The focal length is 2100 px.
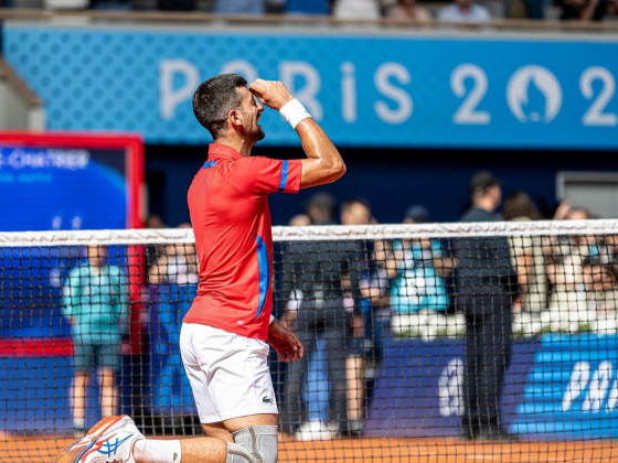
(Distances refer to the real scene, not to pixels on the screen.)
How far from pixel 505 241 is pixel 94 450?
8.03m

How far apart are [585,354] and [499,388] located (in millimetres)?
1486

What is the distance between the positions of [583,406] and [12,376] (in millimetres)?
4987

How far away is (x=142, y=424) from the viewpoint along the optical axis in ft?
51.3

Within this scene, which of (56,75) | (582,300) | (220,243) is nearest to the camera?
(220,243)

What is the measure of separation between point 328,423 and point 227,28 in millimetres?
10582

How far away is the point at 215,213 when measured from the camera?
933 cm

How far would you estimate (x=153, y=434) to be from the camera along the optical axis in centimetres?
1564

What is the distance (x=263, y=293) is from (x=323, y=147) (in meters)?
0.76

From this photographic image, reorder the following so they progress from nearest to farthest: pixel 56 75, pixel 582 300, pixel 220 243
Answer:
pixel 220 243
pixel 582 300
pixel 56 75

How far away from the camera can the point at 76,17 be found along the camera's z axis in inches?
1037

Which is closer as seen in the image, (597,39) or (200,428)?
(200,428)

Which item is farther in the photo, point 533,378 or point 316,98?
point 316,98

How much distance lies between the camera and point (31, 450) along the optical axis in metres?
16.7

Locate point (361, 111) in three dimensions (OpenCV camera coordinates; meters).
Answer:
(0.68, -1.56, 27.38)

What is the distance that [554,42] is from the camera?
2811 cm

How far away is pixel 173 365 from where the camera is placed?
690 inches

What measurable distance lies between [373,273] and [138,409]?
7.50ft

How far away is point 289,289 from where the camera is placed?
55.9ft

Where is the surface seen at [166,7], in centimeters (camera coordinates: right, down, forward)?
(-186, -292, 2727)

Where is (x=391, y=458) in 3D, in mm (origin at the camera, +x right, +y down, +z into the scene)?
(614, 1693, 15691)

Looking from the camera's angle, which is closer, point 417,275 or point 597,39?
point 417,275

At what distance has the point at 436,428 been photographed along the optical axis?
17771 millimetres
